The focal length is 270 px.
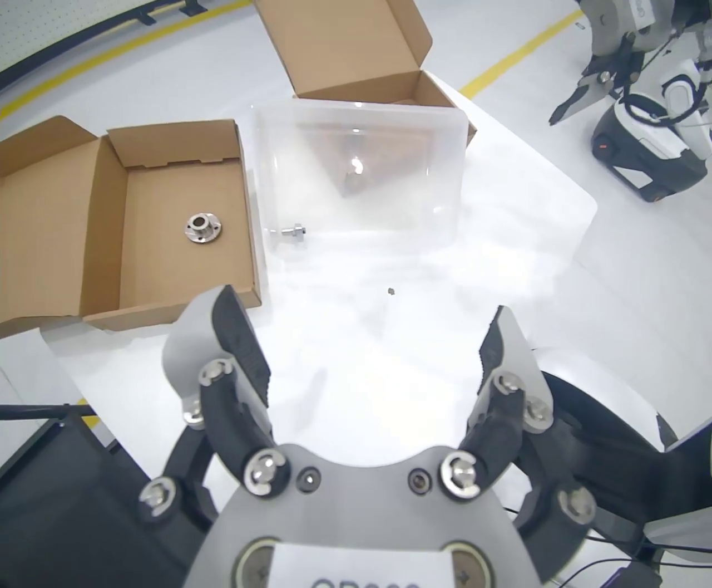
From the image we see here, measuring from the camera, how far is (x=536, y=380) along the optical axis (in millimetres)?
85

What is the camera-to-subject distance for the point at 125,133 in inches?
16.13

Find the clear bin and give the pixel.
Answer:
(356,167)

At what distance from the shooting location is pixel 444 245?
0.521 m

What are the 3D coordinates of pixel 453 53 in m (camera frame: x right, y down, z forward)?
(0.773, -1.856, 1.929)

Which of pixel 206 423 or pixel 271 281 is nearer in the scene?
pixel 206 423

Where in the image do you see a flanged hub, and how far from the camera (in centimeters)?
(203, 229), 42.0 centimeters

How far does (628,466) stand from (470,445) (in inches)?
36.50

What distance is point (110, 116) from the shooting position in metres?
1.173

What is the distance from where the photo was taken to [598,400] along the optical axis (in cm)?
71.7

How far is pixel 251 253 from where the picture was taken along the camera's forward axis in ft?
1.335

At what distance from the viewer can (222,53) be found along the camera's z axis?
55.98 inches

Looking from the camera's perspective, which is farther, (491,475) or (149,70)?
(149,70)

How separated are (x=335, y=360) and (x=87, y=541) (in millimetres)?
551

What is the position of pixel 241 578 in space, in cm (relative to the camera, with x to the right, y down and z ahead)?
(-2.2, 5.5, 4.7)

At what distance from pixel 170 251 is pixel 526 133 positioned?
218.0 cm

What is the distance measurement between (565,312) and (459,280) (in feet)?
3.513

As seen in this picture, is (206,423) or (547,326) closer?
(206,423)

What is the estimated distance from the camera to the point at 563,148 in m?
1.676
